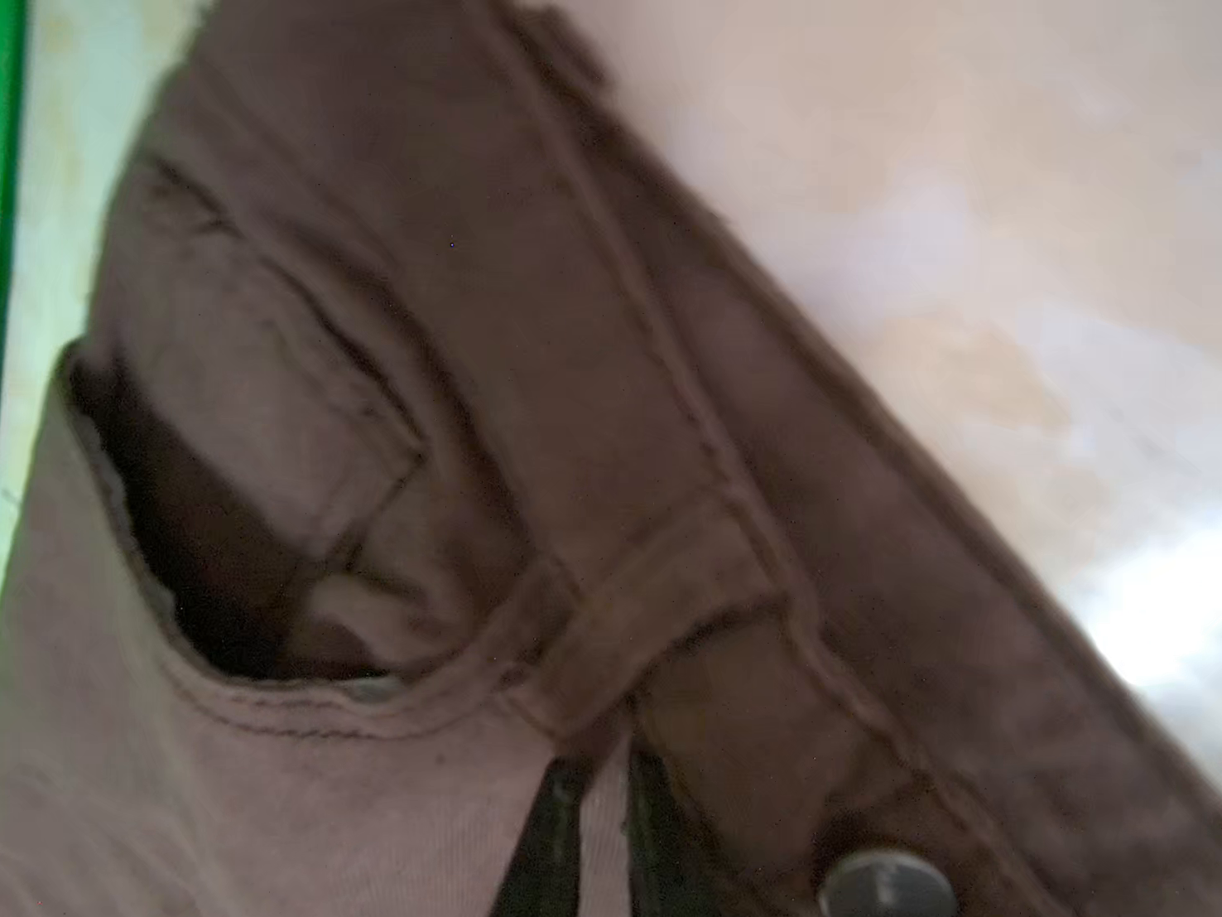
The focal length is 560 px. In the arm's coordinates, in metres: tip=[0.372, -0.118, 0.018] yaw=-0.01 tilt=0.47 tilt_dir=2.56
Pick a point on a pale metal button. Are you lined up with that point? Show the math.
Pale metal button: at (893, 878)
Going straight down, the gripper lands at: (600, 807)
Error right in the picture ≈ 0.044 m
Error up in the picture ≈ 0.004 m
Picture right, in the arm's axes = (cos(yaw), sin(yaw)) = (cos(-0.01), sin(-0.01)) = (1.000, -0.010)
Picture up, in the arm's axes = (-sin(yaw), cos(yaw)) = (0.010, 1.000)
Move = error right × picture right + error up × picture up = 0.044 × (1.000, -0.010) + 0.004 × (0.010, 1.000) = (0.044, 0.004) m
Target = tip + move = (0.372, -0.118) + (0.044, 0.004) = (0.416, -0.114) m
Length of the move = √(0.044² + 0.004²) = 0.044 m
Lined up (within 0.02 m)? 0.044 ≥ 0.02, so no
